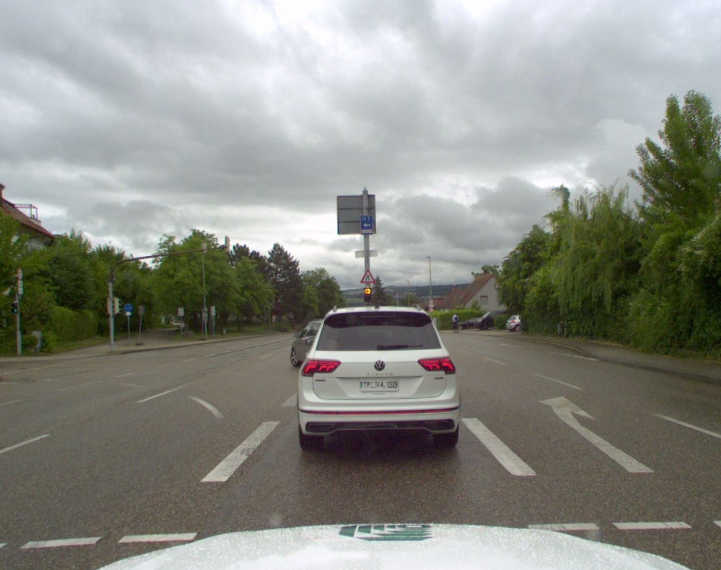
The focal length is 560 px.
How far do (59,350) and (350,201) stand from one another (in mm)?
18520

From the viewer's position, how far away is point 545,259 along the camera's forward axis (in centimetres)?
3425

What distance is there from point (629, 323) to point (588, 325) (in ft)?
22.1

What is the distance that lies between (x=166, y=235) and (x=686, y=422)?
52.7 m

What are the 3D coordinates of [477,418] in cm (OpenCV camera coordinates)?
(173, 194, 812)

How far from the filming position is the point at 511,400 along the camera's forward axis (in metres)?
9.62

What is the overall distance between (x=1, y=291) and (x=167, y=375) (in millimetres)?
18425

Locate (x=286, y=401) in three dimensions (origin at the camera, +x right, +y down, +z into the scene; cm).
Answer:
(-133, 211, 1018)

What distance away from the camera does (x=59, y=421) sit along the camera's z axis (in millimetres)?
9247

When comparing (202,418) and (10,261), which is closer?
(202,418)

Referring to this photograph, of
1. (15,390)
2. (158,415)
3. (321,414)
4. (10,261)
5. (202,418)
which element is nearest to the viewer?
(321,414)

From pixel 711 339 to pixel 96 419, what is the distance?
1572 centimetres

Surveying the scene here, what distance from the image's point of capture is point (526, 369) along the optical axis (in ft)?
50.3

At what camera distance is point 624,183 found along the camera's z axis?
2537cm

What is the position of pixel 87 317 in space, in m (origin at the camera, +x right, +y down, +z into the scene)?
(-21.27, 2.58, 44.53)

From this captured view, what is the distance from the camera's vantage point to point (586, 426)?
7352 millimetres

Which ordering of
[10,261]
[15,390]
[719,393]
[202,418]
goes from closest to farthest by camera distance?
1. [202,418]
2. [719,393]
3. [15,390]
4. [10,261]

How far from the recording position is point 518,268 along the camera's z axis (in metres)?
40.8

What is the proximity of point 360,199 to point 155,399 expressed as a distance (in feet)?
64.3

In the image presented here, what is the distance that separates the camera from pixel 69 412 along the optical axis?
402 inches

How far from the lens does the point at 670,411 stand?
8.41m

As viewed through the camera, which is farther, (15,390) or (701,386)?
(15,390)
